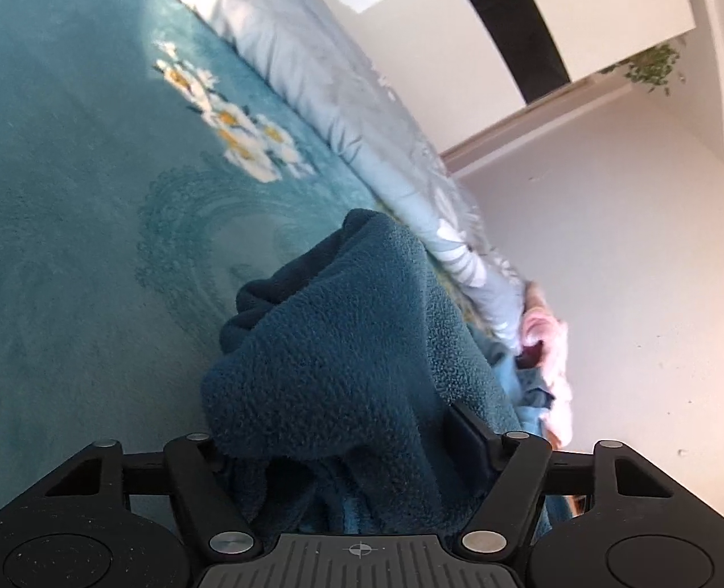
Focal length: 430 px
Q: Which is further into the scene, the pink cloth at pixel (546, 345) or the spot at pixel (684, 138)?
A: Looks like the spot at pixel (684, 138).
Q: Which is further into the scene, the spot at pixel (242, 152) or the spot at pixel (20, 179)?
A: Looks like the spot at pixel (242, 152).
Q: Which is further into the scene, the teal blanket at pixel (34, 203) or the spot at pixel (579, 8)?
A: Looks like the spot at pixel (579, 8).
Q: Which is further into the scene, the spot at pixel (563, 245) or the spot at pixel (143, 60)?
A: Looks like the spot at pixel (563, 245).
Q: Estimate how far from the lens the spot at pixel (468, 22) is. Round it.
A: Roughly 1.55 metres from the viewpoint.
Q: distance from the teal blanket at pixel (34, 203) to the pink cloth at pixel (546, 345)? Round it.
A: Just about 1.01 metres.
